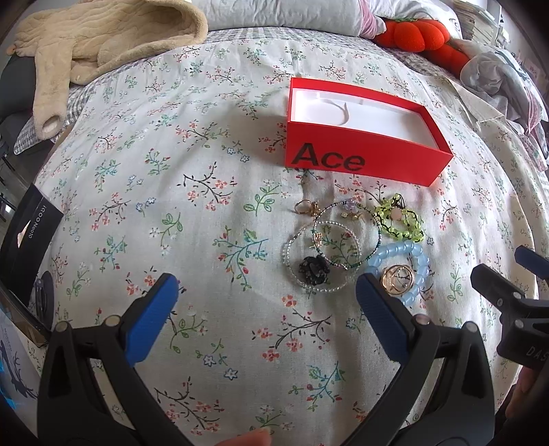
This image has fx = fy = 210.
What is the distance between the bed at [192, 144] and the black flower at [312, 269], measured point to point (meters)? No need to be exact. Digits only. 0.19
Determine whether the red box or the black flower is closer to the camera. black flower
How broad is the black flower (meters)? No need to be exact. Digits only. 0.02
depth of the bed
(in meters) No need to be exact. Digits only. 0.23
